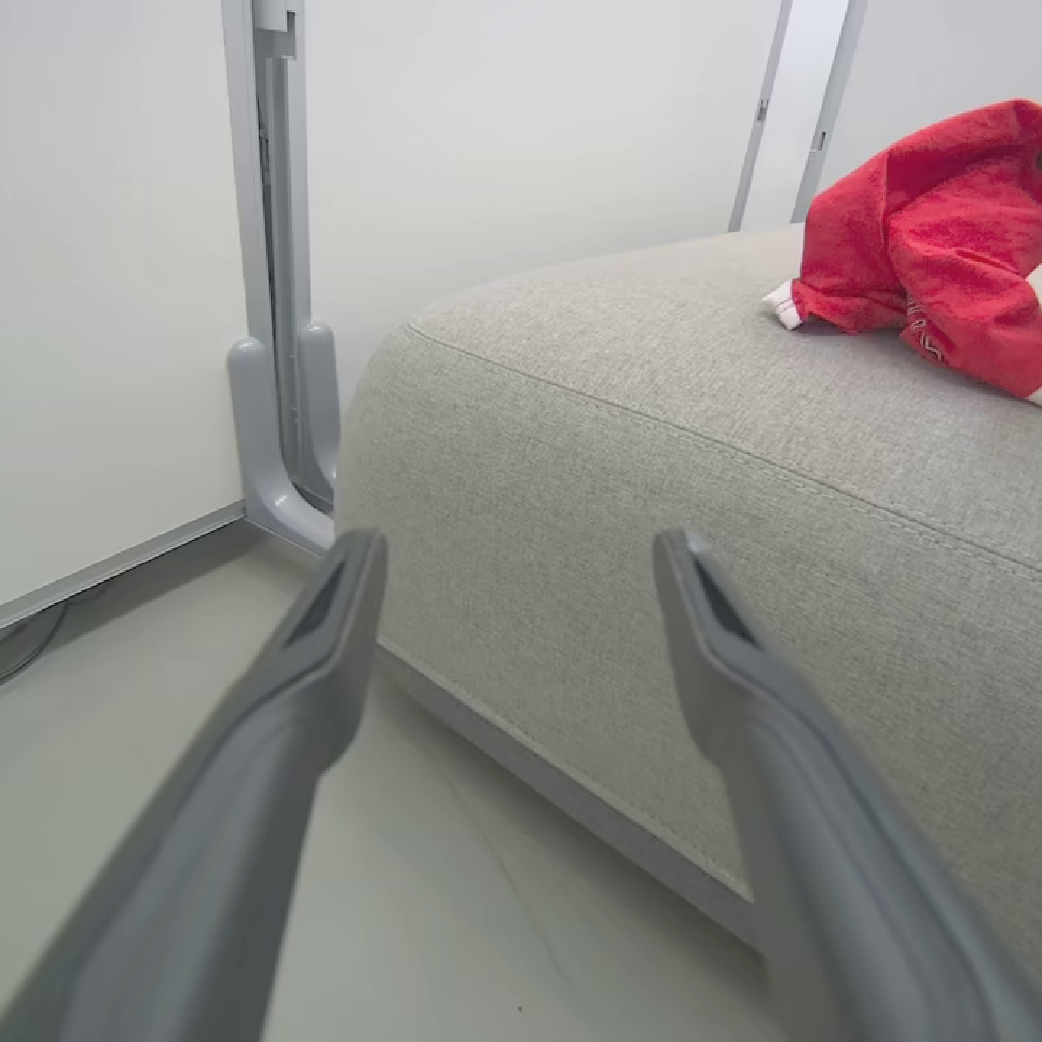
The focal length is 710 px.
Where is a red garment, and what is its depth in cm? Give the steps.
Position in the image: (937, 246)
Edge pixels: (921, 355), (1002, 102)
Apparent span = sqrt((1002 - 921)^2 + (355 - 102)^2) = 266 px
Physical span: about 12.7 cm
Depth = focal length * physical span / apparent span = 710 * 12.7 / 266 = 33.9 cm
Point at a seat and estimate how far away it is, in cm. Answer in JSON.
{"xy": [919, 607], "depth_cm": 27.1}
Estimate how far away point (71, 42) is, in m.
0.443
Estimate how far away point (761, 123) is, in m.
1.397
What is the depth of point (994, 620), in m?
0.259
